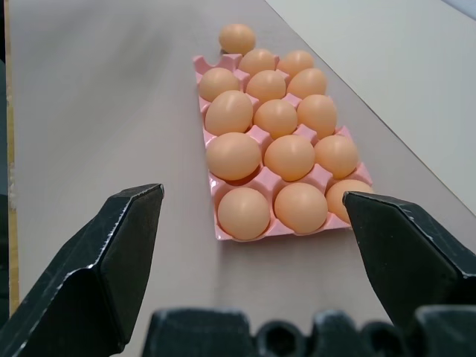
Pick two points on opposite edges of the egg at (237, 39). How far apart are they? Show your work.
Physical size ≈ 5.0 cm
Edges: (219, 39), (256, 39)
Size in pixels = 256 - 219 = 37 px
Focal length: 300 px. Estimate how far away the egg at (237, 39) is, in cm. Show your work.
Depth = focal length * physical size / size in pixels = 300 * 5.0 / 37 = 40.5 cm
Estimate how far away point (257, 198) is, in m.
0.216
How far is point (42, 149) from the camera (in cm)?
27.7
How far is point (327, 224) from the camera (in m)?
0.223
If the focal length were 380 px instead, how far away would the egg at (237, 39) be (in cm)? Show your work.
Depth = focal length * physical size / size in pixels = 380 * 5.0 / 37 = 51.4 cm
